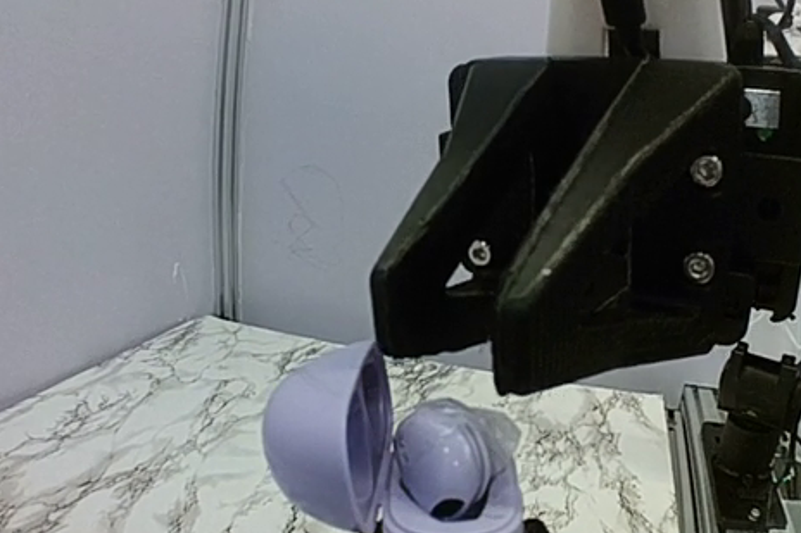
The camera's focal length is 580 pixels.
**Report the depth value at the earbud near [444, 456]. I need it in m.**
0.077 m.

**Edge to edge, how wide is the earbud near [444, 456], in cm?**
1.3 cm.

